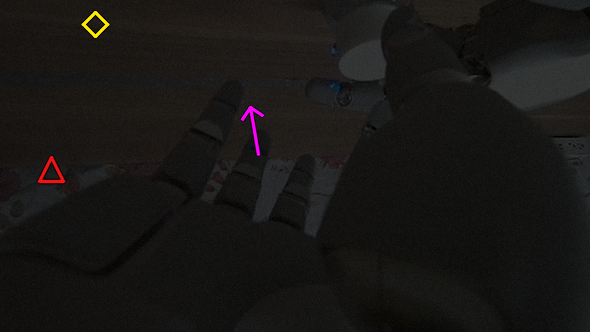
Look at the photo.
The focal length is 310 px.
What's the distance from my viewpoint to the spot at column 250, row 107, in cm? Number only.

44.1

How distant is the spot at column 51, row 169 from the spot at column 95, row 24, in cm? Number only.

38.0

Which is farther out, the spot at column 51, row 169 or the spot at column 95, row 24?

spot at column 51, row 169

